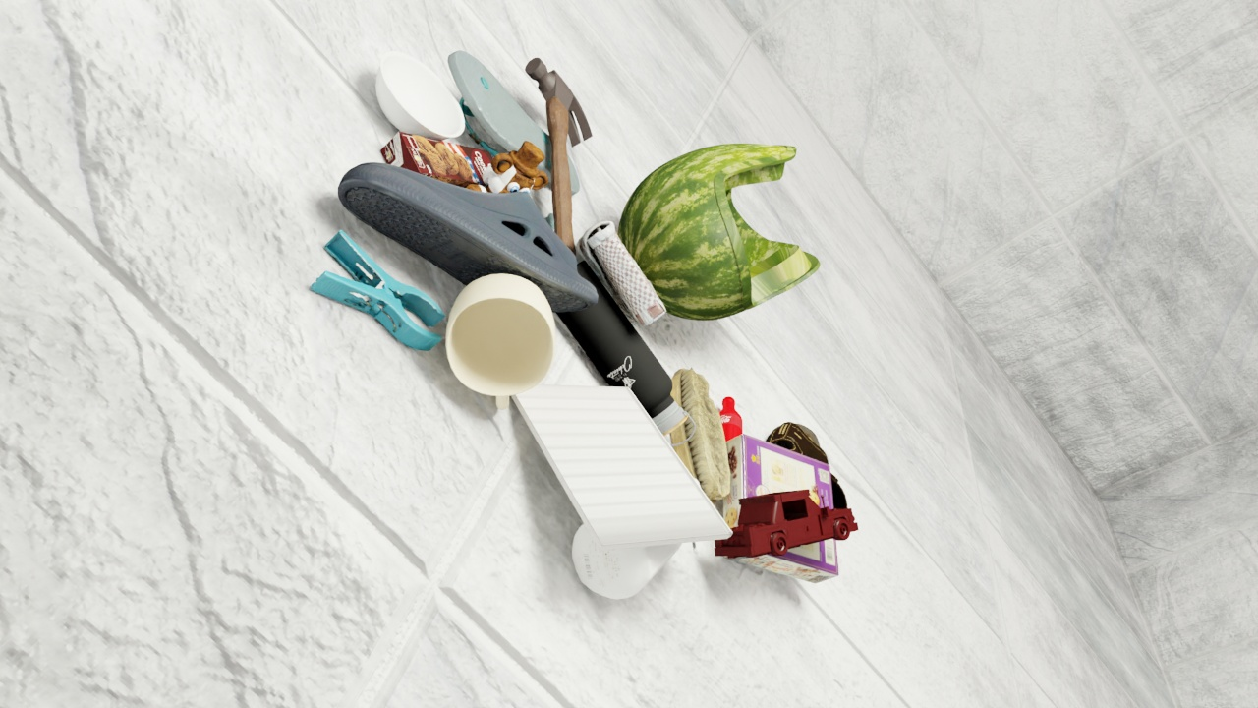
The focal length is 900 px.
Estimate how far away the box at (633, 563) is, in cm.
84.7
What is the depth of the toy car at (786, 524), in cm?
98.1
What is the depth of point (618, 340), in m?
0.978
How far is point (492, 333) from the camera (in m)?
0.777
